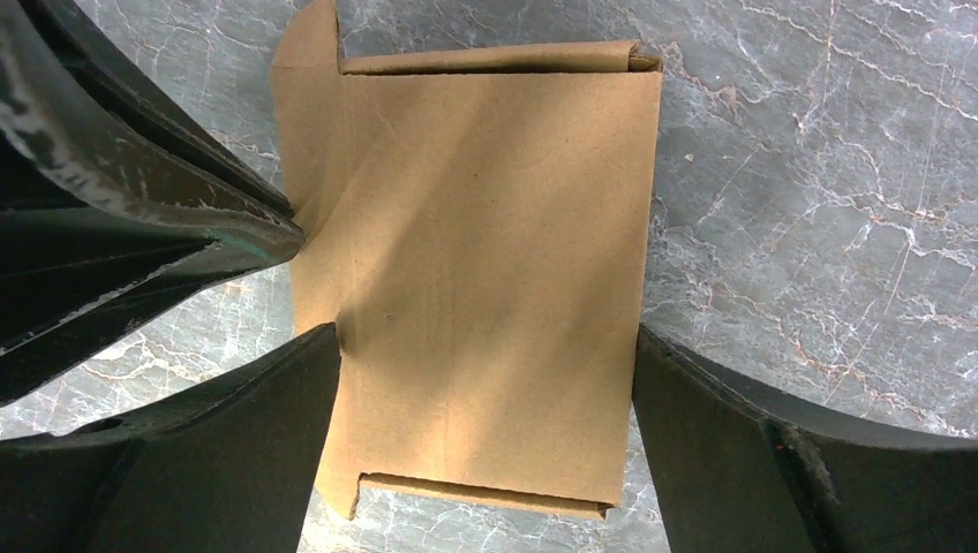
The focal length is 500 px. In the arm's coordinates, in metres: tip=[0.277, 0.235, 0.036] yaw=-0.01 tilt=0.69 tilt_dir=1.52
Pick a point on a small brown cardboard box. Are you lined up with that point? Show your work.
Small brown cardboard box: at (466, 156)
Where the gripper would land if lowered straight down: (481, 333)
Offset right in the image ≈ -0.004 m
Offset up in the image ≈ 0.052 m
Image right, in the arm's axes = (cos(yaw), sin(yaw)) = (cos(-0.01), sin(-0.01)) = (1.000, -0.010)
Image up, in the arm's axes = (-sin(yaw), cos(yaw)) = (0.010, 1.000)
Move = offset right * image right + offset up * image up = -0.004 * (1.000, -0.010) + 0.052 * (0.010, 1.000) = (-0.003, 0.052) m
New position = tip + move = (0.277, 0.235) + (-0.003, 0.052) = (0.274, 0.287) m
Length of the move = sqrt((-0.003)^2 + 0.052^2) = 0.052 m
Lined up (within 0.02 m)? 0.052 >= 0.02, so no
